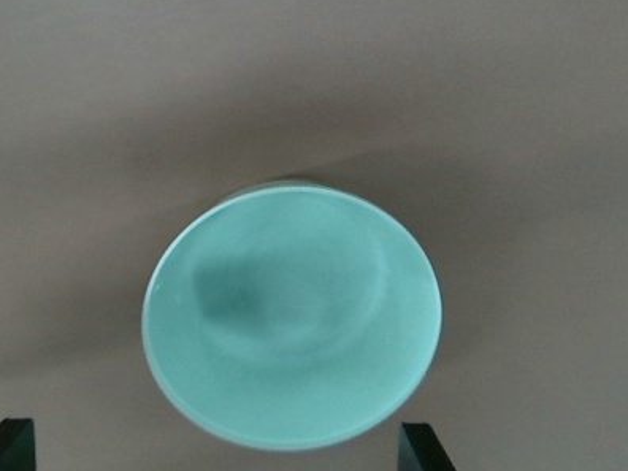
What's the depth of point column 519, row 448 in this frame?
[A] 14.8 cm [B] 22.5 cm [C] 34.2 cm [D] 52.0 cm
C
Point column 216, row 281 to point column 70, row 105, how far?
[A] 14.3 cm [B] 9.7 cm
B
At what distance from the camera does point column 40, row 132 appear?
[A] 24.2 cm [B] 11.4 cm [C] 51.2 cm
A
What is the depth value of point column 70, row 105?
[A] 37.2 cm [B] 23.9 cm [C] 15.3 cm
B
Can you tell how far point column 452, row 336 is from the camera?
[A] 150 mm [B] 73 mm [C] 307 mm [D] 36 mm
C
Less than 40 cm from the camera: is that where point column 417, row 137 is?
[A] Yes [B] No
A
